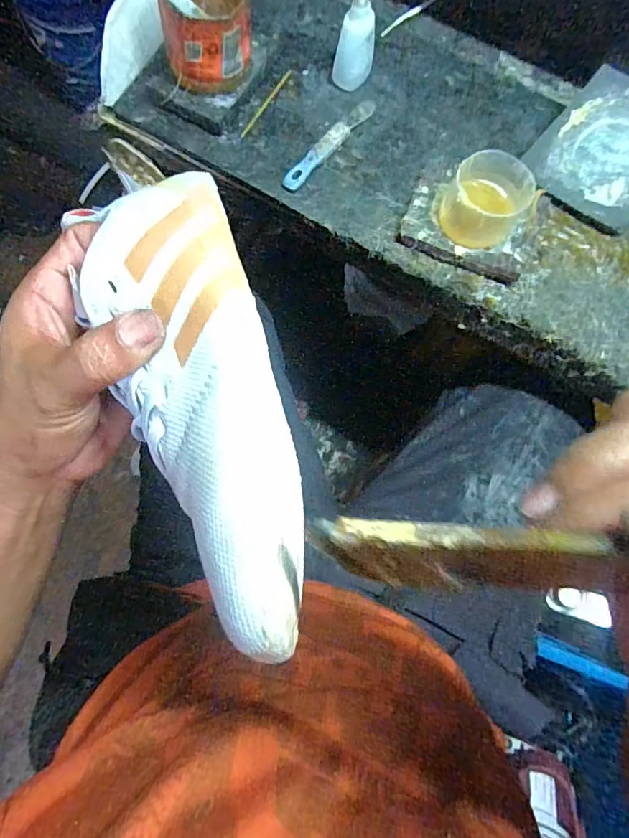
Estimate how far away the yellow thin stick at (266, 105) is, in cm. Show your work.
Edges: (292, 71), (240, 137)
True size across the line of sight: about 8.6 cm
Size in the image = sqrt((292 - 240)^2 + (137 - 71)^2) = 84 px
Focal length: about 480 px
Distance = focal length * true size / size in the image = 480 * 8.6 / 84 = 49.1 cm
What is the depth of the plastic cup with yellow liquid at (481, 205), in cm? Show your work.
Edges: (517, 159), (451, 242)
True size across the line of sight: about 9.4 cm
Size in the image = sqrt((517 - 451)^2 + (242 - 159)^2) = 106 px
Distance = focal length * true size / size in the image = 480 * 9.4 / 106 = 42.6 cm
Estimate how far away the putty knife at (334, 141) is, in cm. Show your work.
Edges: (371, 101), (284, 188)
True size across the line of sight: about 12.3 cm
Size in the image = sqrt((371 - 284)^2 + (188 - 101)^2) = 123 px
Distance = focal length * true size / size in the image = 480 * 12.3 / 123 = 48.0 cm
